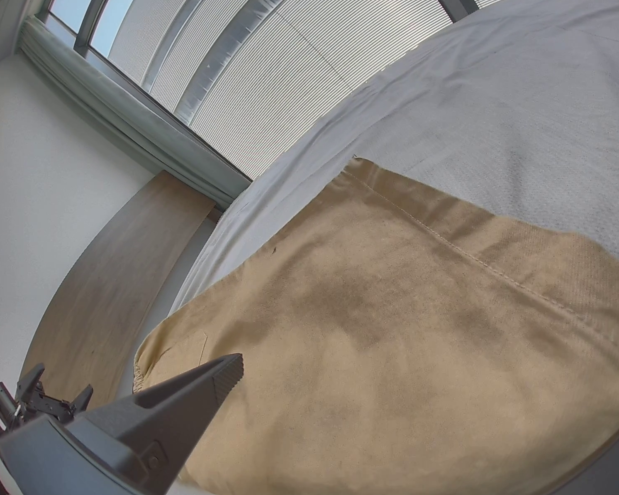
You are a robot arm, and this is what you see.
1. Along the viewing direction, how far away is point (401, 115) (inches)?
Maybe 9.0 inches.
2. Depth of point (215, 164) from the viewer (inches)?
Estimated at 43.7 inches.
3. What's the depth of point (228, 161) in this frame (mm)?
Looks like 1178 millimeters.
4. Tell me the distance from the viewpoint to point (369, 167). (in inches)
That's 6.7 inches.
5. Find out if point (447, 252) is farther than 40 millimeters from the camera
Yes.
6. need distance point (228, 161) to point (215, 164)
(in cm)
About 9.4 centimeters apart.
